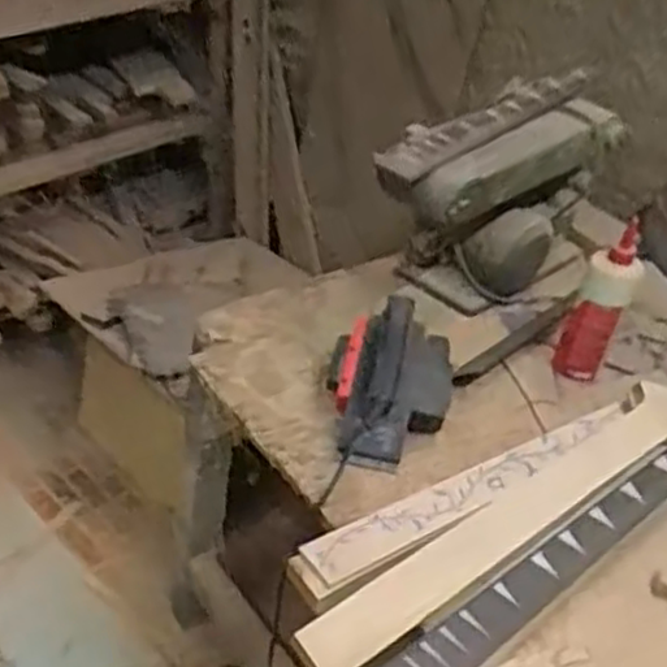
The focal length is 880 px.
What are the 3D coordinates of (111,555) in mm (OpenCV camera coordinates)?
(-461, 462, 1760)

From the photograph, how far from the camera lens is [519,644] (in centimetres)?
89.8

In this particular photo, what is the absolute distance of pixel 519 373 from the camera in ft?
4.257

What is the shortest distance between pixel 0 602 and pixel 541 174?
3.973ft

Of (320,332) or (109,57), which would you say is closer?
(320,332)

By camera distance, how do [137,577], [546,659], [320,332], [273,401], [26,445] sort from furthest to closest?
[26,445]
[137,577]
[320,332]
[273,401]
[546,659]

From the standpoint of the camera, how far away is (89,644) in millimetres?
1582

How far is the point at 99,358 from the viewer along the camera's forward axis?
82.72 inches

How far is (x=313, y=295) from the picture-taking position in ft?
4.545

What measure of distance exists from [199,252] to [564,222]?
0.965 m

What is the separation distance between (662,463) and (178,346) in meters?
0.943

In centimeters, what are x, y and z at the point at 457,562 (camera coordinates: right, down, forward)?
(12.9, 24.3, 93.9)

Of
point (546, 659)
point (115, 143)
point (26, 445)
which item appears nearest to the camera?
point (546, 659)

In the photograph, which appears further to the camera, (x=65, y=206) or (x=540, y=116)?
(x=65, y=206)

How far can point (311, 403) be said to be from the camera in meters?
1.196

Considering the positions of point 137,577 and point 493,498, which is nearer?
point 493,498

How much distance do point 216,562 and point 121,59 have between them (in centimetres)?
118.0

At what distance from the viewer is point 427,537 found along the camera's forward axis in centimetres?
95.8

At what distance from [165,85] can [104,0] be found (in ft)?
1.019

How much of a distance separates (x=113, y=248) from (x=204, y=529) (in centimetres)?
98.6

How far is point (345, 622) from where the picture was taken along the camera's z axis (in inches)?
34.51

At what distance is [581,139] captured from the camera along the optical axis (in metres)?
1.324

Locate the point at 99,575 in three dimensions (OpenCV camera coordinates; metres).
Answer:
(-0.473, 0.490, 1.710)
